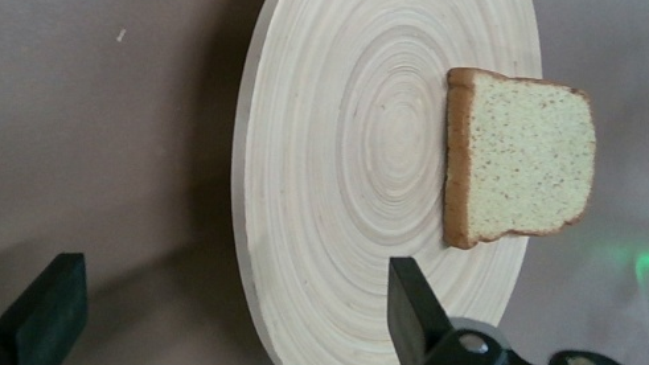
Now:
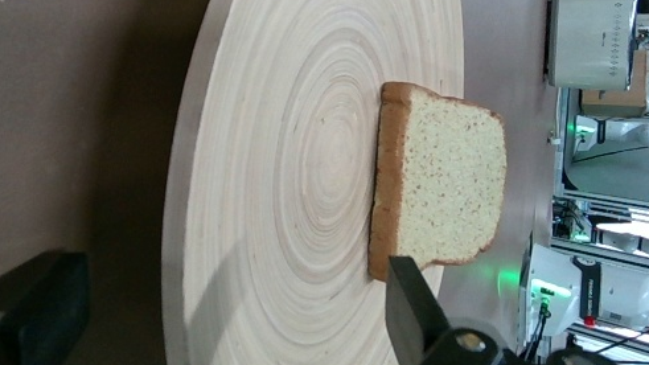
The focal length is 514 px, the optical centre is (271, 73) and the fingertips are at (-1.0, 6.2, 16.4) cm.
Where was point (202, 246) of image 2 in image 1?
[264, 204]
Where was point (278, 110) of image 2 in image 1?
[334, 101]
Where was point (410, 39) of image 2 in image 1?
[475, 26]
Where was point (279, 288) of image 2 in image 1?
[348, 246]
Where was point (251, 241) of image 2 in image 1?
[316, 206]
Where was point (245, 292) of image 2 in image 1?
[312, 245]
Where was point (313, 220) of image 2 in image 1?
[381, 191]
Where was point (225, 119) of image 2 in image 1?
[278, 111]
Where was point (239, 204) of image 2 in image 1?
[302, 176]
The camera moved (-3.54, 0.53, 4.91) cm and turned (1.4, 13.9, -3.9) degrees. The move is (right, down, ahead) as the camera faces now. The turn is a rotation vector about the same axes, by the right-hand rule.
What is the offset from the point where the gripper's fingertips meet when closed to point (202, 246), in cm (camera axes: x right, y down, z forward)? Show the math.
In image 1: (264, 204)
Lens distortion: small
With the camera's turn undone = (264, 204) rotated by (-1.4, -13.9, 3.9) degrees = (126, 217)
Parallax in x = 126 − 202 = -76 px
Pixels from centre = 126 − 271 = -145 px
Depth = (focal length × move right − pixels from centre × move ahead) / parallax = (514 × (-3.54) − (-145) × 4.91) / (-76) = (-1819.56 − (-711.95)) / (-76) = -1107.61 / (-76) = 14.6 cm
Right of the camera = (x − centre x) × depth / focal length = (202 − 271) × 14.6 / 514 = -2.0 cm
Down from the camera = (y − centre y) × depth / focal length = (246 − 73) × 14.6 / 514 = 4.9 cm
Offset = (right, down, depth) − fingertips = (-2.0, 4.9, 14.6) − (-1.0, 6.2, 16.4) = (-1.0, -1.3, -1.8) cm
Would the fingertips close on that exact spot? maybe
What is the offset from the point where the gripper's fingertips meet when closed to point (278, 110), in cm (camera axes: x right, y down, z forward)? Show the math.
In image 1: (334, 101)
Lens distortion: small
With the camera's turn undone = (334, 101) rotated by (-1.4, -13.9, 3.9) degrees = (206, 114)
Parallax in x = 206 − 278 = -72 px
Pixels from centre = 206 − 271 = -65 px
Depth = (focal length × move right − pixels from centre × move ahead) / parallax = (514 × (-3.54) − (-65) × 4.91) / (-72) = (-1819.56 − (-319.15)) / (-72) = -1500.41 / (-72) = 20.8 cm
Right of the camera = (x − centre x) × depth / focal length = (278 − 271) × 20.8 / 514 = 0.3 cm
Down from the camera = (y − centre y) × depth / focal length = (110 − 73) × 20.8 / 514 = 1.5 cm
Offset = (right, down, depth) − fingertips = (0.3, 1.5, 20.8) − (-1.0, 6.2, 16.4) = (1.3, -4.7, 4.4) cm
Would the fingertips close on that exact spot? no
